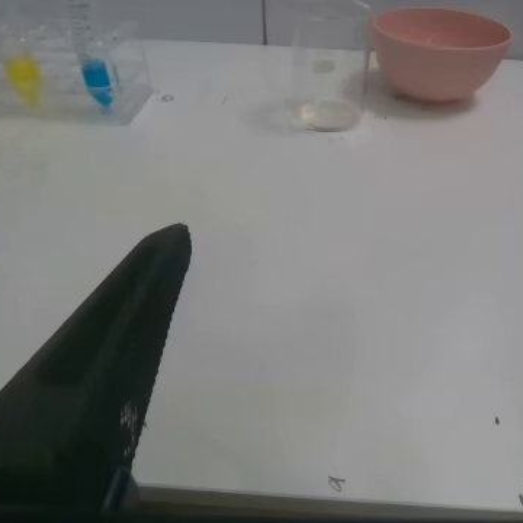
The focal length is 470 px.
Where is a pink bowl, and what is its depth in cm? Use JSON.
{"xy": [439, 58], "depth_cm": 45.4}
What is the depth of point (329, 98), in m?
0.491
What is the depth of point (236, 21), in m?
0.630
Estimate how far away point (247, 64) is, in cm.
59.3
